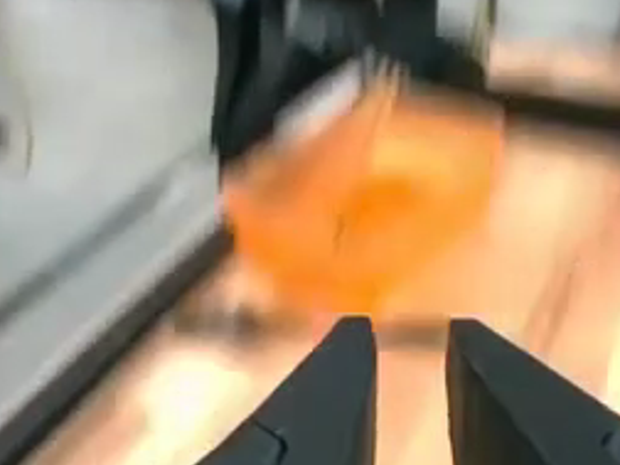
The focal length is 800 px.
Quick one: depth of point (365, 8)? Use m. Answer in JSON. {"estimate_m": 0.332}
Please report the distance between the lens and point (559, 424). Use m. Answer in JSON. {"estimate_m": 0.073}
Check the photo: how much farther is point (65, 55) than point (355, 262)? Use m. Answer in JSON. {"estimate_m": 2.613}
